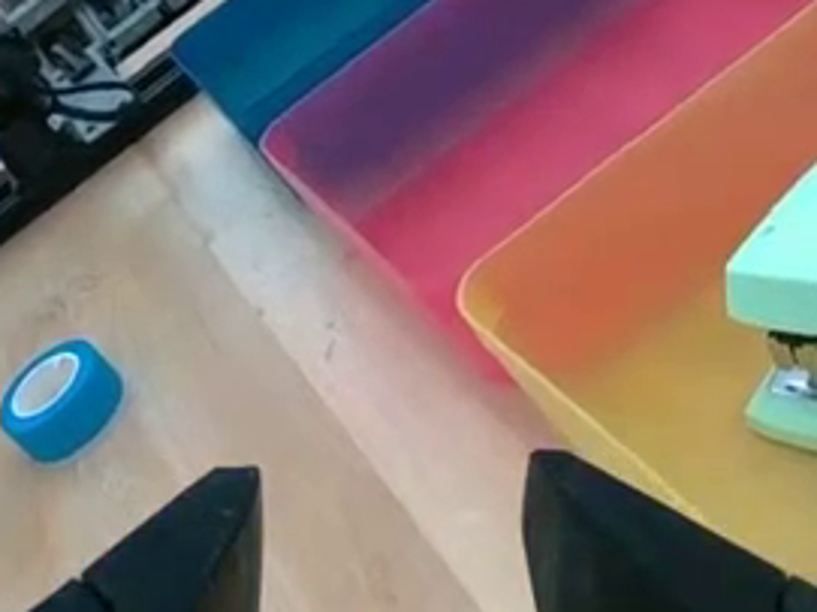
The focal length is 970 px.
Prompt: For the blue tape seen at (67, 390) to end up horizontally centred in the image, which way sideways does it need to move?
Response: right

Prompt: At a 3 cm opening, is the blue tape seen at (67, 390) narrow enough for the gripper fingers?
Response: no

